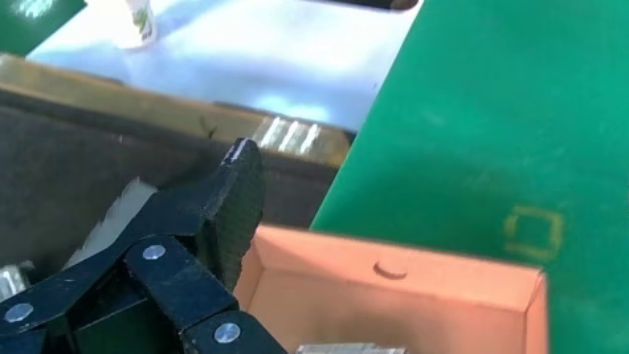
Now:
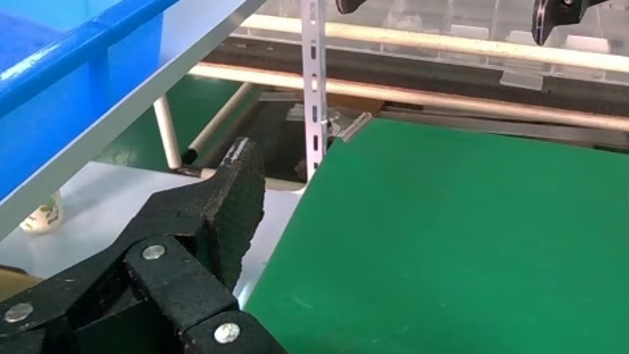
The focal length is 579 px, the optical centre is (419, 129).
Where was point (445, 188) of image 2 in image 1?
[594, 1]
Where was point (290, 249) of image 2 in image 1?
[413, 61]
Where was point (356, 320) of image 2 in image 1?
[499, 139]
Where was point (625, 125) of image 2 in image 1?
out of view
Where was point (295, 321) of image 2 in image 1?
[427, 137]
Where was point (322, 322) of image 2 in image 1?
[458, 140]
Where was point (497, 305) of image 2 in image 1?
out of view
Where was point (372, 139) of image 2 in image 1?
out of view
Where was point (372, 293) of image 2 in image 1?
[516, 111]
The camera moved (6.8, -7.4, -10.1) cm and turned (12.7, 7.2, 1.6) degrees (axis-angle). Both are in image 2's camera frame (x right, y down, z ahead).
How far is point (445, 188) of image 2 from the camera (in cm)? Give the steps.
In image 1: (594, 1)
Lens distortion: small
With the camera's turn undone = (594, 1) rotated by (-12.7, -7.2, -1.6) degrees = (512, 130)
Shift in x = 512 - 445 = 67 px
Pixels from centre = 512 - 419 = 93 px
Depth = (focal length * move right - pixels from centre * move ahead) / shift = (579 * 6.8 - 93 * (-10.1)) / 67 = (3937.2 - (-939.3)) / 67 = 4876.5 / 67 = 72.8 cm
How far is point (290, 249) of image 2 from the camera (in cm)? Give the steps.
In image 1: (413, 61)
Lens distortion: small
With the camera's turn undone = (413, 61) rotated by (-12.7, -7.2, -1.6) degrees = (339, 191)
Shift in y = 191 - 249 = -58 px
Pixels from centre = 191 - 129 = 62 px
Depth = (focal length * move down - pixels from centre * move ahead) / shift = (579 * (-7.4) - 62 * (-10.1)) / (-58) = (-4284.6 - (-626.2)) / (-58) = -3658.4 / (-58) = 63.1 cm
